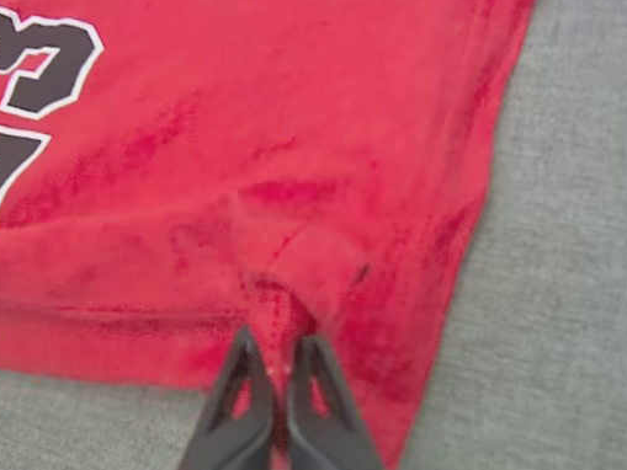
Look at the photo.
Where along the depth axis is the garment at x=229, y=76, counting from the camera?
Approximately 207 millimeters.

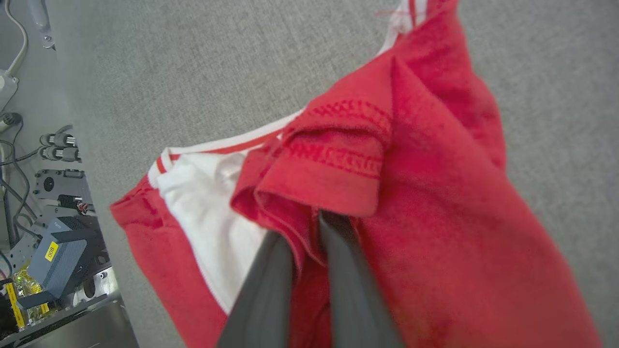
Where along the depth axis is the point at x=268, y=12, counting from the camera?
Approximately 129 millimeters.

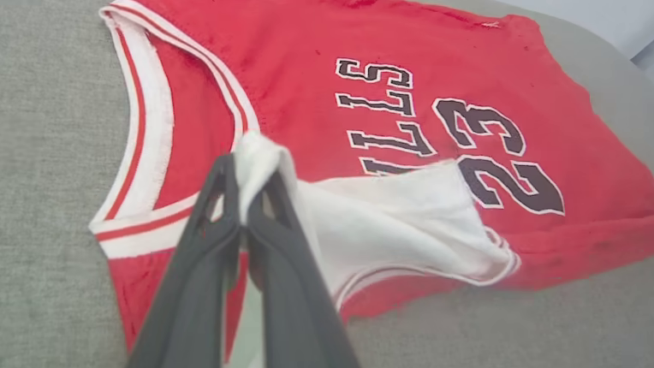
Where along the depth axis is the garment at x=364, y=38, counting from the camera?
Approximately 349 millimeters.

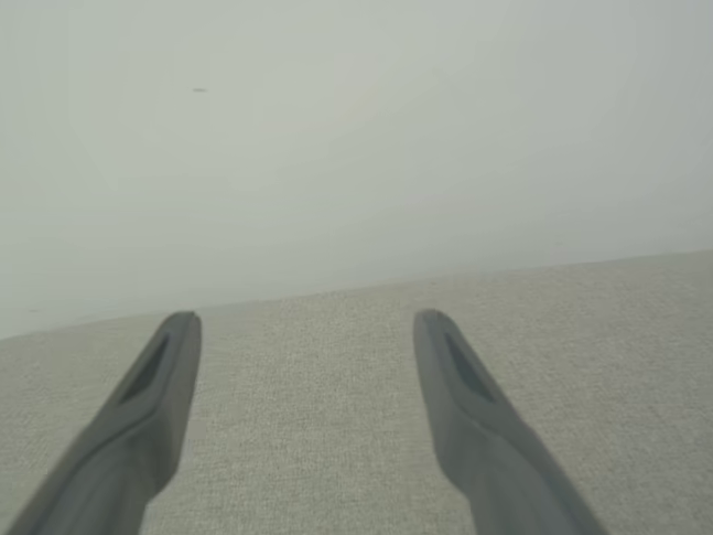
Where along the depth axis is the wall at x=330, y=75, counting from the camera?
Approximately 562 millimeters.

